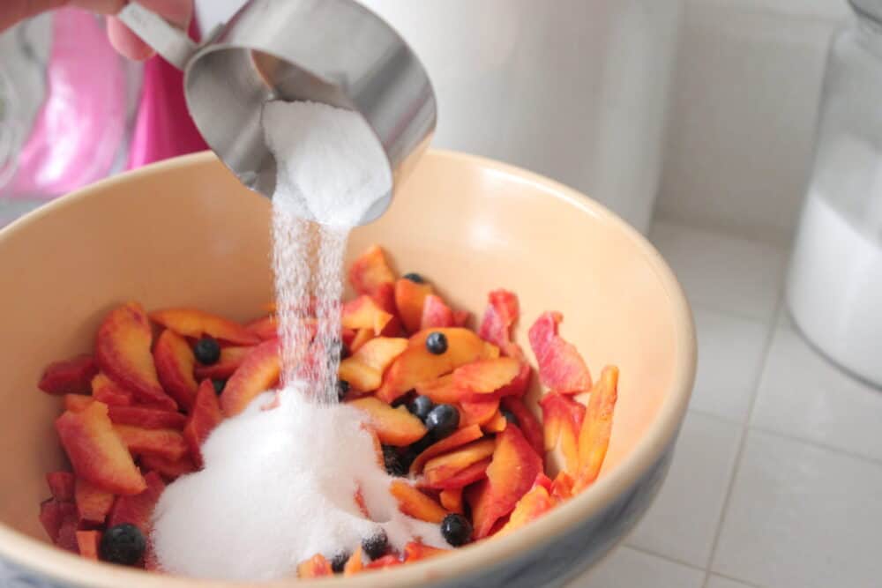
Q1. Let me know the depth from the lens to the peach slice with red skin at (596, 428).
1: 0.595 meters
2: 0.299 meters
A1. 1

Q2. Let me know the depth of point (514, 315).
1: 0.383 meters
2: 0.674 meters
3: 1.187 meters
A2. 2

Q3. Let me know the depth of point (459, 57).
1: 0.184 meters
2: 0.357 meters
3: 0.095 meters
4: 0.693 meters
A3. 4

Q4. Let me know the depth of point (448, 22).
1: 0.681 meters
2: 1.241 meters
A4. 1

